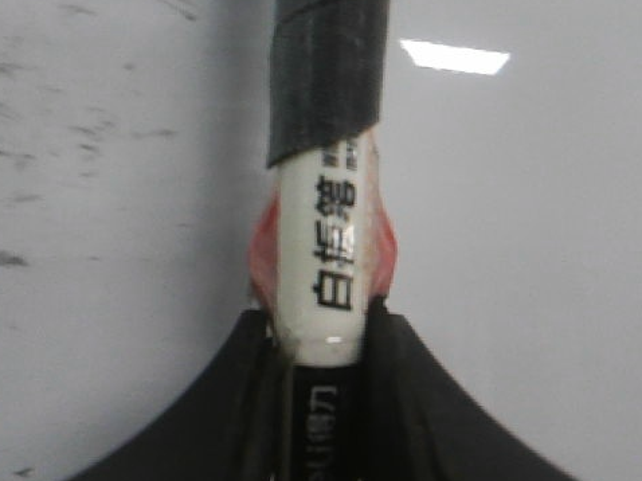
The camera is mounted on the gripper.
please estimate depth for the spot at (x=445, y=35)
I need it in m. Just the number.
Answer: 0.15
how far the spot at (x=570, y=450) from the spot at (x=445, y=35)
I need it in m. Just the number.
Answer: 0.11
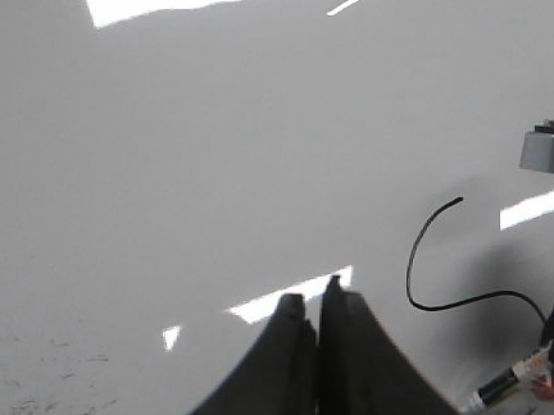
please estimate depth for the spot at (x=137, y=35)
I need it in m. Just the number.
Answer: 0.45
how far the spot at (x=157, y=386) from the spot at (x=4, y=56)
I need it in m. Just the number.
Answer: 0.24
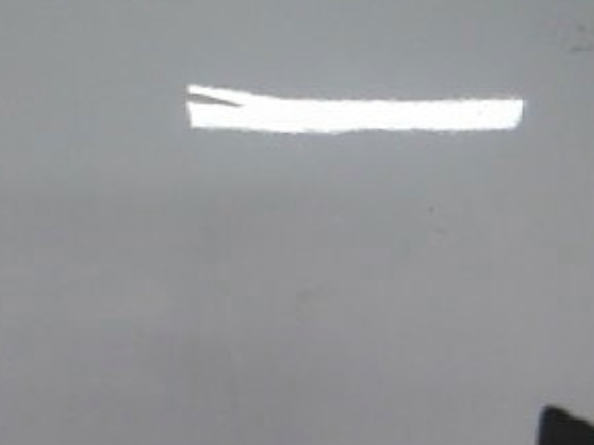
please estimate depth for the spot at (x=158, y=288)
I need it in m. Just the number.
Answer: 0.37
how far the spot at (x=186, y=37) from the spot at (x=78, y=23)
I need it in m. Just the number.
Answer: 0.04
